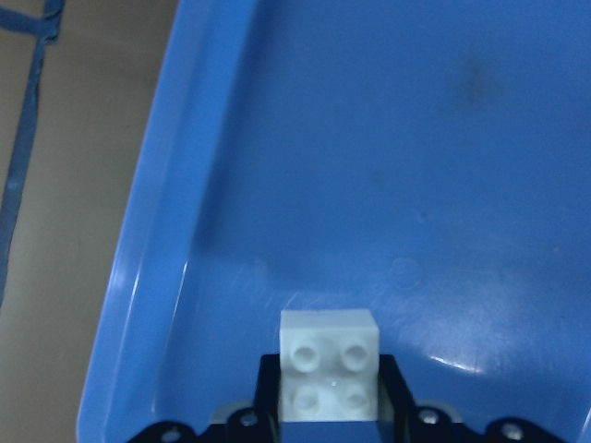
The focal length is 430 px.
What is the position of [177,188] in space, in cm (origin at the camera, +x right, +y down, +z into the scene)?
(-5.5, -1.5, 19.3)

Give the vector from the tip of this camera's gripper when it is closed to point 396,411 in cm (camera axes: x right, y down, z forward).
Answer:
(1.5, -0.5, -4.1)

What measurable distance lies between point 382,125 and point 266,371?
11.5 centimetres

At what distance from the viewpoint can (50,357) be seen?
21.0cm

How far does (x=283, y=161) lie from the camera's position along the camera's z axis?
0.635 feet

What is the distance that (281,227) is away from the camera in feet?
0.646

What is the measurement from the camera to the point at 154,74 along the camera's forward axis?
188mm

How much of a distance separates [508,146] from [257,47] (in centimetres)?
12.0

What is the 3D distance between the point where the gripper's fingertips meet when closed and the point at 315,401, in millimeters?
18

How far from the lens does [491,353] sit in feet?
0.659

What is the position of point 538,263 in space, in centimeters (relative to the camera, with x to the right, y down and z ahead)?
(11.0, 2.0, 19.5)

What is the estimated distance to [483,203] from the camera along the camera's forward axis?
0.631ft

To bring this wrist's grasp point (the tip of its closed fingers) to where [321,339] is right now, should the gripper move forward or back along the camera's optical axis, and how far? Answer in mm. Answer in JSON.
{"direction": "back", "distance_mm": 20}

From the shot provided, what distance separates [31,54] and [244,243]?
128 millimetres

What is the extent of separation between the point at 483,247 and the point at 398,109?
0.074 meters

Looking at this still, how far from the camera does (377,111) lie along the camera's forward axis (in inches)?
7.47

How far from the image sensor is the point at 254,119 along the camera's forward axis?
0.192 m

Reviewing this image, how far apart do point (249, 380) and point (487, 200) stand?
13.9 cm

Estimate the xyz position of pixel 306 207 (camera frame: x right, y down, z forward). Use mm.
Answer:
(3, -6, 196)

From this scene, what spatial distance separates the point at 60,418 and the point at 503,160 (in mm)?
248

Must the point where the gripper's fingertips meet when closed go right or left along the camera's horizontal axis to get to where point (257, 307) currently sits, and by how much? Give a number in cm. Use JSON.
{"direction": "left", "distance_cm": 3.2}

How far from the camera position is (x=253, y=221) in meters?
0.197
